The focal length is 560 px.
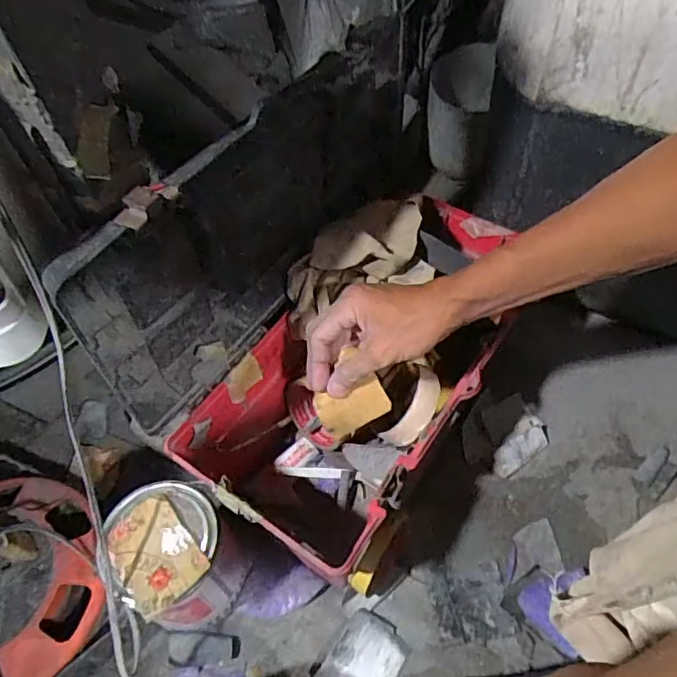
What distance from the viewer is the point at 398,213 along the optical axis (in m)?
0.634

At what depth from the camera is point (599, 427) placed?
2.220ft

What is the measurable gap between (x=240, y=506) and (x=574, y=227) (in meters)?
0.337

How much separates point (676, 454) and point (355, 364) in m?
0.428

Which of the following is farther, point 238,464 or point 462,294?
point 238,464

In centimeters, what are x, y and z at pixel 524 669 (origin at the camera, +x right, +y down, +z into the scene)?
(17.5, 31.1, 52.6)

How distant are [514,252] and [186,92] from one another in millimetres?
732

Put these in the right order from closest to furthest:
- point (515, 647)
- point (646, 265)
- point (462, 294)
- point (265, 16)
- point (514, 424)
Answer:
point (646, 265) → point (462, 294) → point (515, 647) → point (514, 424) → point (265, 16)

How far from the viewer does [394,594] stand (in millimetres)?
567

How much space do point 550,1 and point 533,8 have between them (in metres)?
0.018

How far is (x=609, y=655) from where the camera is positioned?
37.0 centimetres

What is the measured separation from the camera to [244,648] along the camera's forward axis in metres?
0.539

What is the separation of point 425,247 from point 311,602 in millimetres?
373

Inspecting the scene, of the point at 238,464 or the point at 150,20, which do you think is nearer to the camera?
the point at 238,464

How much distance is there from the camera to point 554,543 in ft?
1.963

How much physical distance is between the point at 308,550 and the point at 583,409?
1.363 feet

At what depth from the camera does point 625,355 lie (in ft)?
2.417

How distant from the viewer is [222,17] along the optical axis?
95.7 centimetres

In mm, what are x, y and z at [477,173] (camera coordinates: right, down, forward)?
(194, -230, 779)

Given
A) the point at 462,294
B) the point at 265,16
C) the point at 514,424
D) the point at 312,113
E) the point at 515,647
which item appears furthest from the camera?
the point at 265,16

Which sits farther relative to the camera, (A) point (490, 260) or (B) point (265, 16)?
(B) point (265, 16)

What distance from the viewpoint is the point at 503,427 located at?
68.5 cm

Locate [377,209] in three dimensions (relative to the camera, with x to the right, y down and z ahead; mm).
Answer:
(44, -146, 633)
